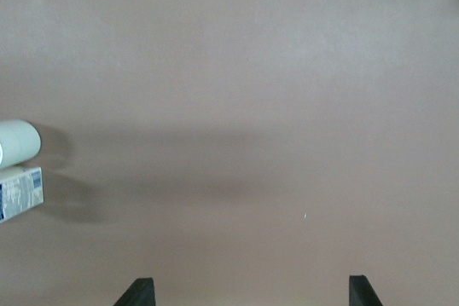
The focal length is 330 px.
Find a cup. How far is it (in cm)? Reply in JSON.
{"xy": [14, 143], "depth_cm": 54.8}
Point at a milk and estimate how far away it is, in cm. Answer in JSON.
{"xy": [20, 193], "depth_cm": 57.6}
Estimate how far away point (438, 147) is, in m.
0.605
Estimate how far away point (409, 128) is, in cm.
59.7
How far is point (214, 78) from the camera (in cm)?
58.3
